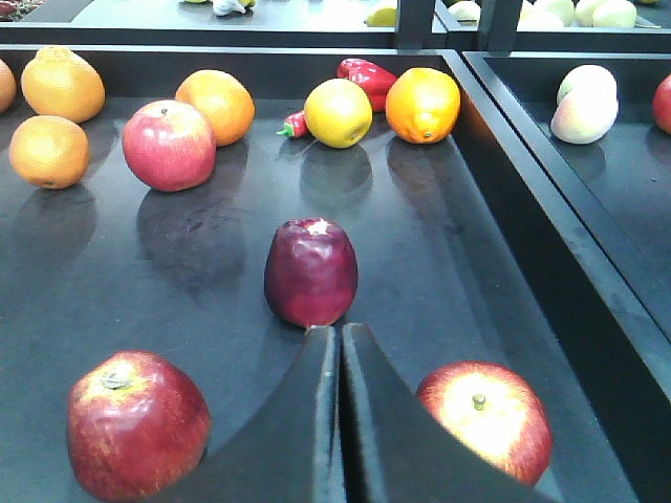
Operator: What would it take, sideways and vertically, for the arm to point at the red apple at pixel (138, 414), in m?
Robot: 0.100 m to the left; 0.113 m down.
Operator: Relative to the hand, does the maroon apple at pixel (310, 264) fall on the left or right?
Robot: Left.
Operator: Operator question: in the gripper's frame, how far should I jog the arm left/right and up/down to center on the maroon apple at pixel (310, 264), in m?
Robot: 0.014 m to the left; 0.085 m down.
